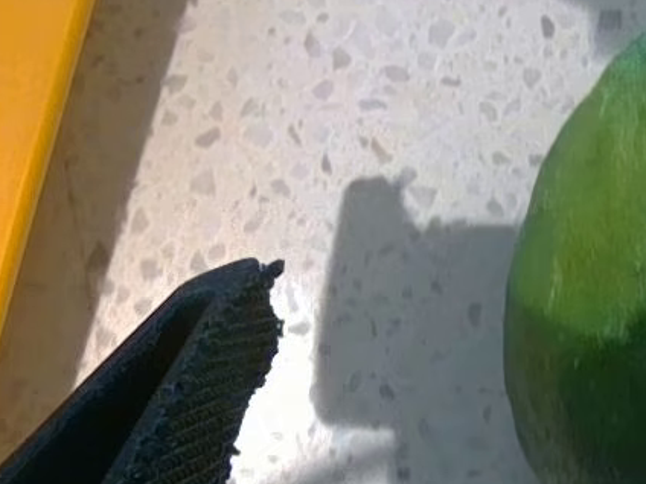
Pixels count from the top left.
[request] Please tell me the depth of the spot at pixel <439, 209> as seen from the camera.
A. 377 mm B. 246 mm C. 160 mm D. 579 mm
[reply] C
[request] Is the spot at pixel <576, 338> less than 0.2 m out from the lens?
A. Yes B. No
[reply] A
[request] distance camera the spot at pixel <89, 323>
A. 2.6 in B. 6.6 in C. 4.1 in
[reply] B
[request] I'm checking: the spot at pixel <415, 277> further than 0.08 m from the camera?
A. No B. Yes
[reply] B
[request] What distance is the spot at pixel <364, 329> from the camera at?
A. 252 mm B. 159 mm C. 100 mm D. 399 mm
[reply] B
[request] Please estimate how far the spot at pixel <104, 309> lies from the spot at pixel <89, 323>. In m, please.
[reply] 0.003 m.
